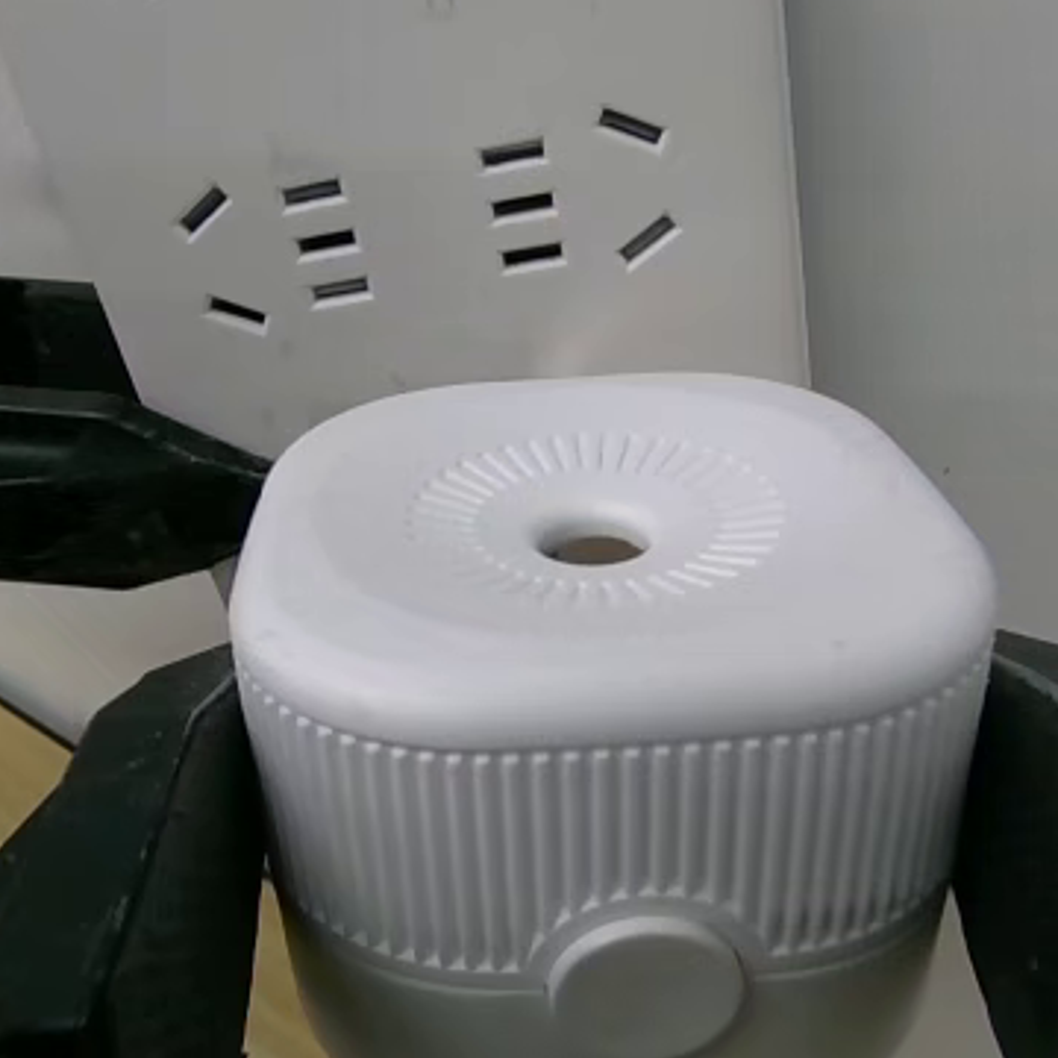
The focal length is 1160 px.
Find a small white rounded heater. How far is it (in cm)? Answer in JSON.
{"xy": [615, 695], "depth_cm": 7.0}
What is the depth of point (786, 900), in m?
0.076
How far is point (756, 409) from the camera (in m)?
0.109
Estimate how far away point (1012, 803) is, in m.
0.081
